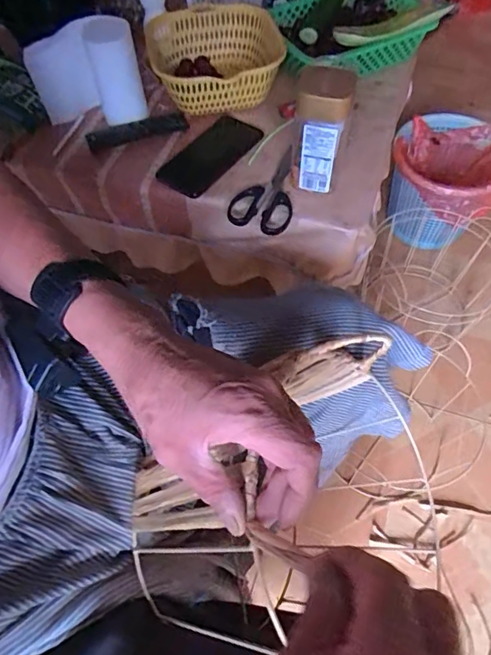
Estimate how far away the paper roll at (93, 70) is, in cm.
69.1
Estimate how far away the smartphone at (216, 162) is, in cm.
68.8
